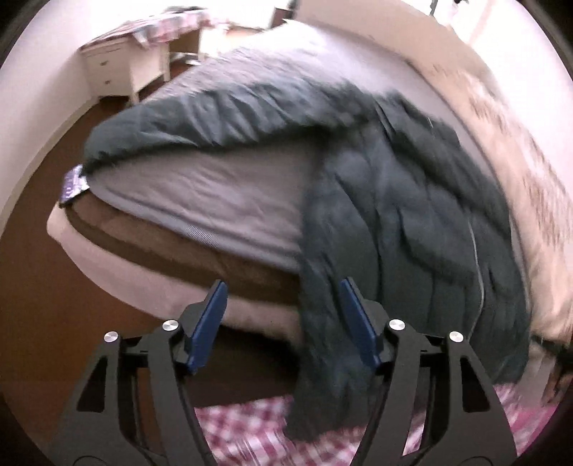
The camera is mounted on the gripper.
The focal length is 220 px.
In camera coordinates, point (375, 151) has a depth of 27.2 centimeters.
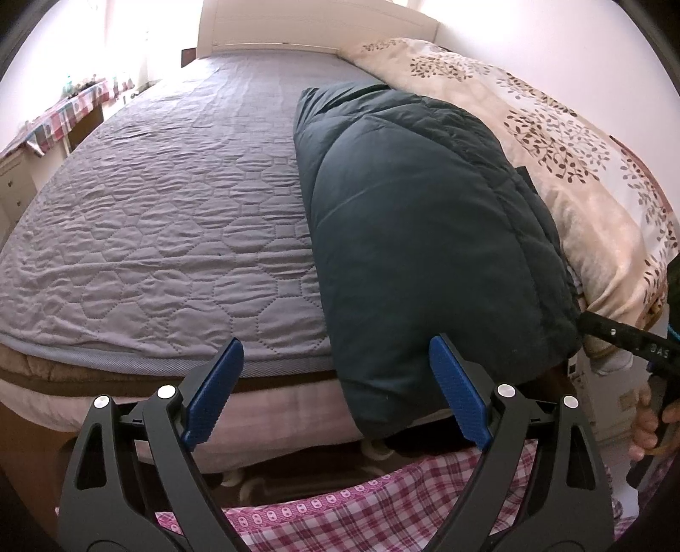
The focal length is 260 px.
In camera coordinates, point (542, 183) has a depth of 40.1 centimeters.
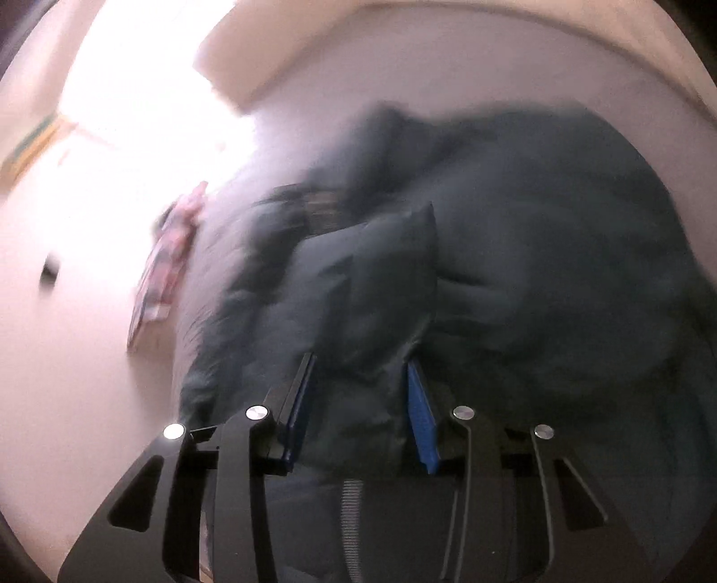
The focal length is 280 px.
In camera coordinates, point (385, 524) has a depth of 12.1 centimeters.
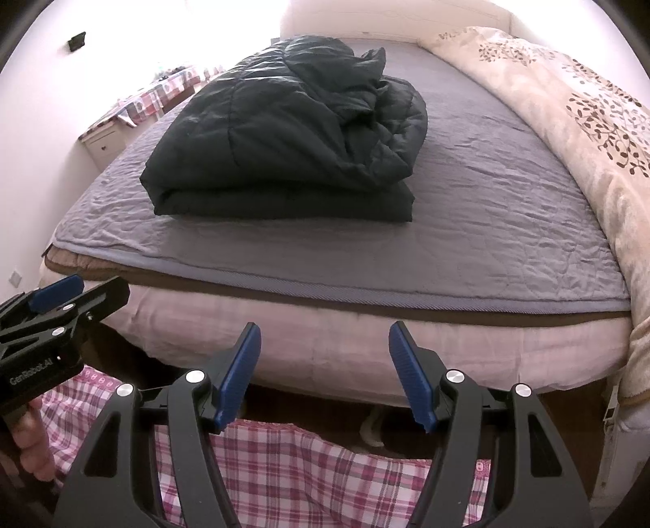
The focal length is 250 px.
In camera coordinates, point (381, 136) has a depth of 17.8 centimeters.
